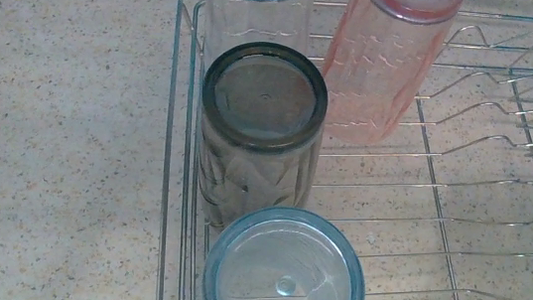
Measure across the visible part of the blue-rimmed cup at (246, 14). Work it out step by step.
Real size: about 6.6 cm
Edge pixels: (204, 14), (310, 14)
Size in the image = 310 - 204 = 106 px
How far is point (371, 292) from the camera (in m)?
0.322
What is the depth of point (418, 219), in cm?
35.0
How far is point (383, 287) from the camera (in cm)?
32.5
